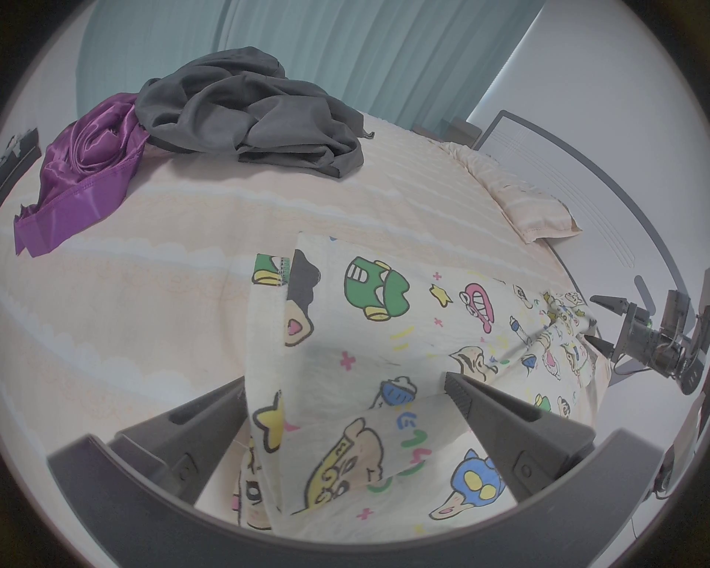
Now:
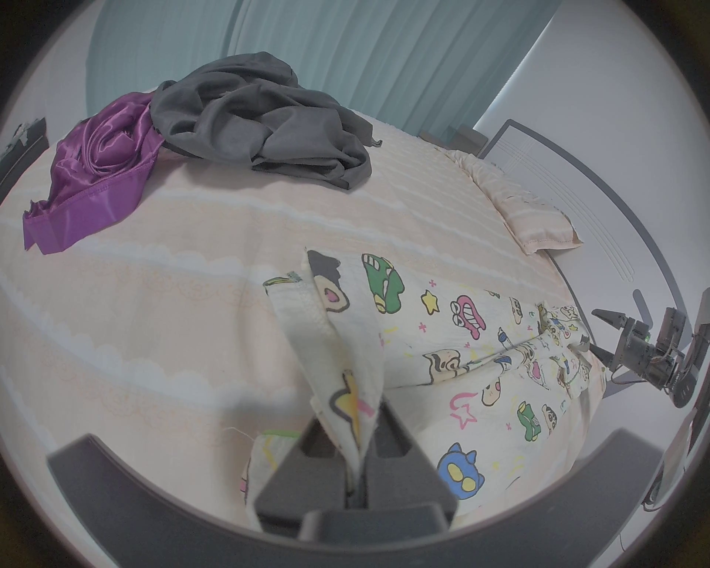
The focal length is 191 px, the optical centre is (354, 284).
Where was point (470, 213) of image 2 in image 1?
[467, 202]
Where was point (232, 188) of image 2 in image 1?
[217, 179]
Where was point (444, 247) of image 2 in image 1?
[442, 235]
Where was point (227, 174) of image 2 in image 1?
[212, 166]
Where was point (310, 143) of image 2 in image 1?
[296, 130]
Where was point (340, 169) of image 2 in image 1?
[330, 156]
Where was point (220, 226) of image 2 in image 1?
[203, 217]
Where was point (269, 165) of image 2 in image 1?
[255, 155]
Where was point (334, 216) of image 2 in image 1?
[324, 203]
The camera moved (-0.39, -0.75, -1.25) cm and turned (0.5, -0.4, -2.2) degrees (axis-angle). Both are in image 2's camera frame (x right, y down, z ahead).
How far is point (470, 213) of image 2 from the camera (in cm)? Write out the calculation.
Match in image 1: (467, 202)
Lens distortion: too large to triangulate
Depth ~ 38.6 cm
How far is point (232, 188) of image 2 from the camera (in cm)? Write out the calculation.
Match in image 1: (217, 179)
Lens distortion: too large to triangulate
Depth ~ 15.9 cm
